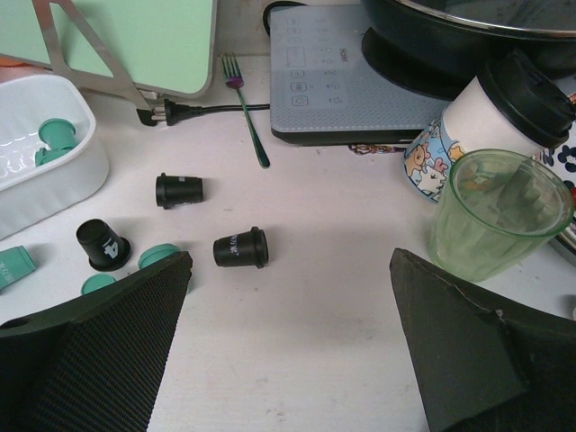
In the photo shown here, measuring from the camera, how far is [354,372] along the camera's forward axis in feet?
0.867

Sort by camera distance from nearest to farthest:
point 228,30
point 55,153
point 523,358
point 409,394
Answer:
1. point 523,358
2. point 409,394
3. point 55,153
4. point 228,30

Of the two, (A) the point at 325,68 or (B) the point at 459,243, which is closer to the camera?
(B) the point at 459,243

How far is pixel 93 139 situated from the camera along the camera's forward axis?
1.079ft

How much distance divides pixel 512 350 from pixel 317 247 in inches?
10.31

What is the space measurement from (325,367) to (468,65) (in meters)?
0.296

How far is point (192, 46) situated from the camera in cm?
36.4

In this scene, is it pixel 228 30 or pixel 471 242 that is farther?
pixel 228 30

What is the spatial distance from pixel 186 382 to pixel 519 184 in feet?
0.987

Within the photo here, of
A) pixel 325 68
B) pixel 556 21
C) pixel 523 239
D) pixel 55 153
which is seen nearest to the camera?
pixel 523 239

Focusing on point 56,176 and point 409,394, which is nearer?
point 409,394

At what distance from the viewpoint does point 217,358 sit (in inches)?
10.65

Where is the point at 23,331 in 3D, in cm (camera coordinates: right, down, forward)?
(-5.3, 2.3, 6.9)

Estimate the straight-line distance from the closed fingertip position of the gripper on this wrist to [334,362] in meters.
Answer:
0.156

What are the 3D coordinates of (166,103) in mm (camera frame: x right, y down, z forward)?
(-147, -136, 417)

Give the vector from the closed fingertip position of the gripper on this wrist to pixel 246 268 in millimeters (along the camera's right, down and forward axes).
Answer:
(-34, 27, 167)

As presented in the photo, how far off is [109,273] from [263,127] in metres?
0.235

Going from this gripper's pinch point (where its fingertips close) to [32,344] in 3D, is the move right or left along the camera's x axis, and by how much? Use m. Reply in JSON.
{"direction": "left", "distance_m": 0.040}

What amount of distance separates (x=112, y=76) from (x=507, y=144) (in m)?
0.413

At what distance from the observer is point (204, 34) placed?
355 mm

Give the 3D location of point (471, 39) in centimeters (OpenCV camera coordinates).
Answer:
(15.3, -15.2, 29.6)

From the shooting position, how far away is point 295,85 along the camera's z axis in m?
0.397

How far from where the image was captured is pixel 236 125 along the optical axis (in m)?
0.431

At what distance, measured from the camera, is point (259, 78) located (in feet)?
1.604

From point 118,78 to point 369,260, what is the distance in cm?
34.4

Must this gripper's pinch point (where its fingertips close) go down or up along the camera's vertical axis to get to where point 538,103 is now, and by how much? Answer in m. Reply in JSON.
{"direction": "up", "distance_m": 0.099}

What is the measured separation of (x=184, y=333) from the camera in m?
0.282
